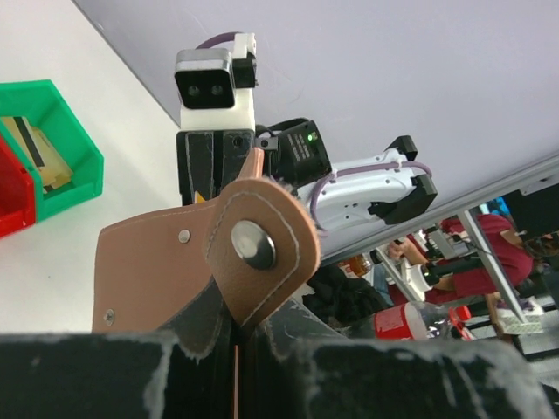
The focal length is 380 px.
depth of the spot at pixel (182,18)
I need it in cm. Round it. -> Close to 81 cm.
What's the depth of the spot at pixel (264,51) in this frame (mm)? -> Looks like 813 mm.
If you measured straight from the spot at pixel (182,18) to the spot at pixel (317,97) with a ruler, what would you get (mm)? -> It's about 342 mm.
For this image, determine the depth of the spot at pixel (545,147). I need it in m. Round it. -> I'd estimate 0.80 m.
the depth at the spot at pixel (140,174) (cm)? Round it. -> About 70 cm.
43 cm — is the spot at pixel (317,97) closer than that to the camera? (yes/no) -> no
